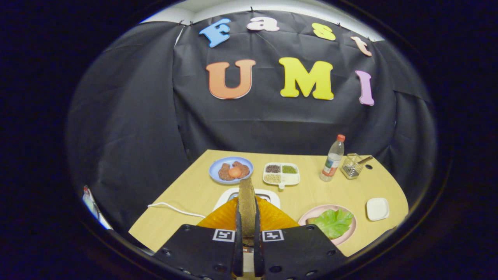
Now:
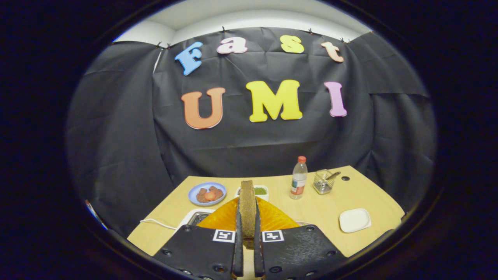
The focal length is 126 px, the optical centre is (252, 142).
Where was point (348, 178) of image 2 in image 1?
[371, 167]
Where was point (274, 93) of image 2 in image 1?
[308, 71]
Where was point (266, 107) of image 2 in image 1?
[298, 83]
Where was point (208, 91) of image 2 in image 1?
[237, 63]
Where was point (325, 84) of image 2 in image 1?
[356, 72]
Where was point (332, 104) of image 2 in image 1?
[361, 92]
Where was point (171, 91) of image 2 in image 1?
[195, 61]
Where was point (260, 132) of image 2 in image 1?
[290, 107]
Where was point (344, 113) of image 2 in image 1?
[371, 103]
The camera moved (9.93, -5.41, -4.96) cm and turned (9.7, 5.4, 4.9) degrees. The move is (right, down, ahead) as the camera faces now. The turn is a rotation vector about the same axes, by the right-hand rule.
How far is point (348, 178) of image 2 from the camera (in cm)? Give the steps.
Same point in image 1: (371, 167)
Lens distortion: too large to triangulate
Depth ≈ 56.7 cm
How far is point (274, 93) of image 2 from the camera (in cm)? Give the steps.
Same point in image 1: (308, 71)
Lens distortion: too large to triangulate
Depth ≈ 75.4 cm
